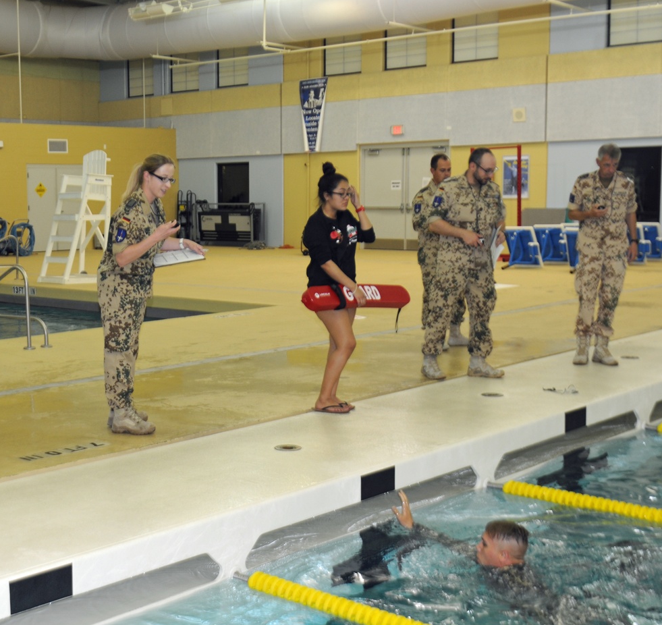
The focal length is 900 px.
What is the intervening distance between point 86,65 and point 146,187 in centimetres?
2353

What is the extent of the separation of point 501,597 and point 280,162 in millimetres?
20629

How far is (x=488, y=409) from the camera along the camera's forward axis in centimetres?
542

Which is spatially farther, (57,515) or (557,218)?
(557,218)

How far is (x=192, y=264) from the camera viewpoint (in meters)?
17.9

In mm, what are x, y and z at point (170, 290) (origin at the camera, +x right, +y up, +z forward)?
(-2285, 312, 12872)

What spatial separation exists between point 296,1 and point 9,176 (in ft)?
27.7

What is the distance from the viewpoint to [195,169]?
2531 centimetres

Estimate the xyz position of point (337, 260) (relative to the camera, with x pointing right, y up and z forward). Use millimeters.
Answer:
(34, 288, 5043)

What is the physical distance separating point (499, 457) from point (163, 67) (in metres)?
22.6

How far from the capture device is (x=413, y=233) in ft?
70.9

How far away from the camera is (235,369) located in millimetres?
6856

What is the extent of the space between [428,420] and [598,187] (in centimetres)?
243

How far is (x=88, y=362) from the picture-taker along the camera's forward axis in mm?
7187

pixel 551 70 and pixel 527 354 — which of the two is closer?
pixel 527 354

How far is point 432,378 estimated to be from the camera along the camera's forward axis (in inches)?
252

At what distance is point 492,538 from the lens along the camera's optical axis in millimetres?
3622

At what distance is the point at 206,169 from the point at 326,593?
881 inches

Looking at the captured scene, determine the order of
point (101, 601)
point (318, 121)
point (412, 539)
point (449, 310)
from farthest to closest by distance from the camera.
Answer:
1. point (318, 121)
2. point (449, 310)
3. point (412, 539)
4. point (101, 601)

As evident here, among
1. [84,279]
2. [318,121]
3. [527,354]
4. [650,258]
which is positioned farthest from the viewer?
[318,121]

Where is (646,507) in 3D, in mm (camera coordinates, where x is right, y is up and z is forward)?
(1533, -950, 4394)

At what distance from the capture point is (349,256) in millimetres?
5114

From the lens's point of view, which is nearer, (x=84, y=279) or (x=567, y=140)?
(x=84, y=279)
